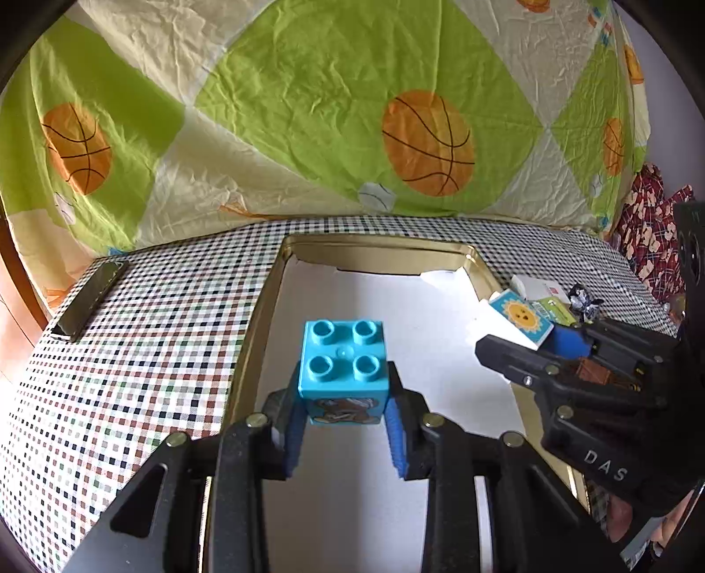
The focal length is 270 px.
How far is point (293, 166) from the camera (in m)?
0.323
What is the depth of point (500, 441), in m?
0.064
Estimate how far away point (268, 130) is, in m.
0.275
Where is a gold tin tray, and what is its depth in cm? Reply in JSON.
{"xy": [265, 309], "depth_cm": 20.4}
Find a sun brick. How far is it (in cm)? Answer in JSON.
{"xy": [520, 318], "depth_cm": 12.2}
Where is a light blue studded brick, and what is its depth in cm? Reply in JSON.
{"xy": [343, 362], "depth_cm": 9.4}
